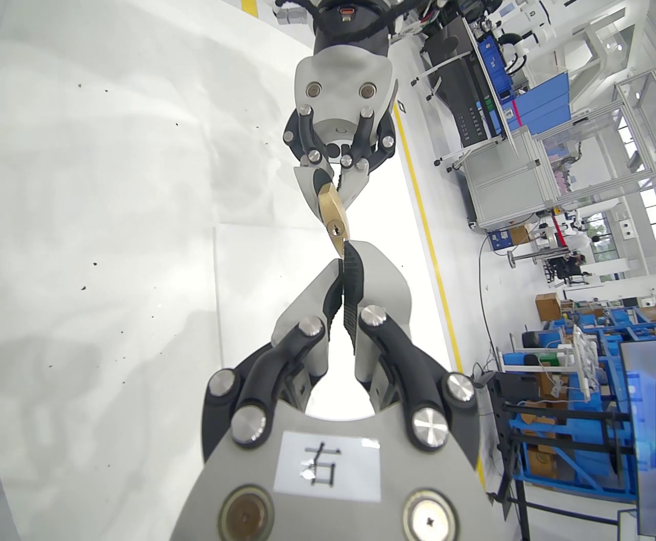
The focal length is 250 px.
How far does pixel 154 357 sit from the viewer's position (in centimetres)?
19.4

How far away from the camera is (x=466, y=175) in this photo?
299.8 cm

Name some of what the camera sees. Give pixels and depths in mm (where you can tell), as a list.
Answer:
- worktop (128,179): 210 mm
- padlock (333,212)

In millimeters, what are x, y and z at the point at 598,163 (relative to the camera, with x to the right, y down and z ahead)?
(2783, -1003, 2337)

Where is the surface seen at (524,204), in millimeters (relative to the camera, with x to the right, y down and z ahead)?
(2092, -591, 2590)

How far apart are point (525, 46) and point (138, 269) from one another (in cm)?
455.3

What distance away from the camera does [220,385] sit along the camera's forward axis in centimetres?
6.9

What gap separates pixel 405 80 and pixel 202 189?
335.9cm

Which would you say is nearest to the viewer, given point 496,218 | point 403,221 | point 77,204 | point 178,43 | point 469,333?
point 77,204

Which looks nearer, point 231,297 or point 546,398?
point 231,297

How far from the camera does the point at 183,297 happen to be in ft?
0.717

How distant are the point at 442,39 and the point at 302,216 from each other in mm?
4377

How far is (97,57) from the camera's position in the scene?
0.680 feet

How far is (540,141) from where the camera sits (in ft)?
8.071

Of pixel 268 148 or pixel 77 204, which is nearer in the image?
pixel 77 204

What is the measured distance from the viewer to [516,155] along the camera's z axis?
238.9cm

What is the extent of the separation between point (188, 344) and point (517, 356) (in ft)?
11.368

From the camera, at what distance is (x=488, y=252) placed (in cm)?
327.5
